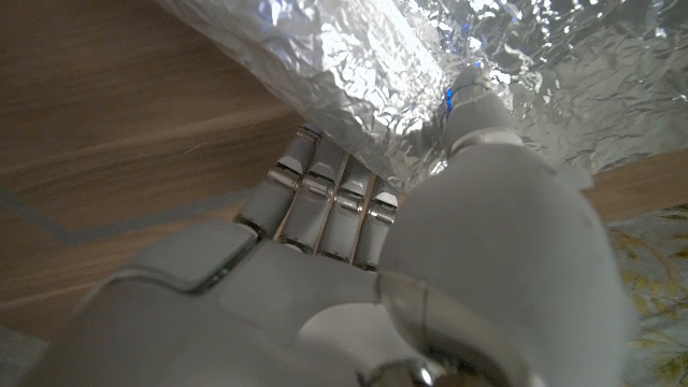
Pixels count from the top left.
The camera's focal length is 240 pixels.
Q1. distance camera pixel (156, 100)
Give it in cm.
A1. The depth is 21.1 centimeters.

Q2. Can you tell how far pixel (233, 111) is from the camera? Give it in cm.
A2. About 22.9 centimeters.

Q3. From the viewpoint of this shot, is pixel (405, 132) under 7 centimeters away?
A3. no

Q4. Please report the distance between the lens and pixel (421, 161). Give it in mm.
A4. About 102 millimeters from the camera.

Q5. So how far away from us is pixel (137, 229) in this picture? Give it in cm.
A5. Maybe 29.9 centimeters.

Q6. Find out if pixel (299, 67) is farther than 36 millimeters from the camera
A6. yes

